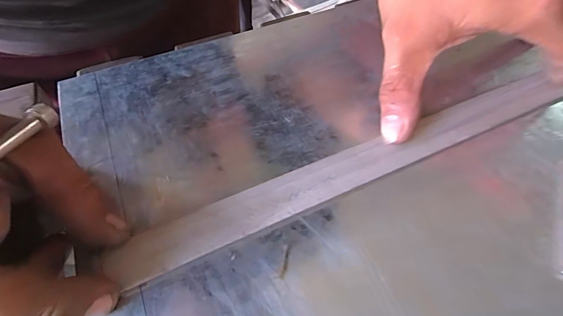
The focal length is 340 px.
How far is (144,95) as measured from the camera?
0.243m

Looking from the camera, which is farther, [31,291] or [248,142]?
[248,142]

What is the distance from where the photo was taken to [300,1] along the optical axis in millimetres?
1234

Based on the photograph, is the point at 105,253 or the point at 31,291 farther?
the point at 105,253

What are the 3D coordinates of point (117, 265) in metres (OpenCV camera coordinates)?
(-0.077, 0.051, 0.164)

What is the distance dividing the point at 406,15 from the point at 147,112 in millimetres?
176

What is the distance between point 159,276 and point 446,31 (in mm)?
198

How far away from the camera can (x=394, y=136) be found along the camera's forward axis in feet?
0.665

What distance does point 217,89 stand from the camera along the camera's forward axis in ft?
0.790

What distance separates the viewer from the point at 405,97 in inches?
7.74

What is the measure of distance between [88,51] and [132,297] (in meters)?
0.344

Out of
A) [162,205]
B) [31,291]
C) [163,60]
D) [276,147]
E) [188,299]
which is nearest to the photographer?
[31,291]

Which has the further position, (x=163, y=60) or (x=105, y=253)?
(x=163, y=60)

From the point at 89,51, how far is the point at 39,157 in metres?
0.287

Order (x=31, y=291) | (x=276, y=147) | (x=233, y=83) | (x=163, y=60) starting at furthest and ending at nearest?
(x=163, y=60) → (x=233, y=83) → (x=276, y=147) → (x=31, y=291)

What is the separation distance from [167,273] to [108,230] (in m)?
0.035

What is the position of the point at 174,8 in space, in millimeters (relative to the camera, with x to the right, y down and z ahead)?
(-119, -168, 377)

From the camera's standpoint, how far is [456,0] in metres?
0.180

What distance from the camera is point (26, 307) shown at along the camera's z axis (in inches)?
4.93

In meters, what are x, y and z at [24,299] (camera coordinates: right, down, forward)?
(-0.092, 0.051, 0.126)

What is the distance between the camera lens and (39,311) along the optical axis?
12.8cm

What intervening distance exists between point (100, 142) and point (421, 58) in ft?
0.661

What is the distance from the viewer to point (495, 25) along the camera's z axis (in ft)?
0.599
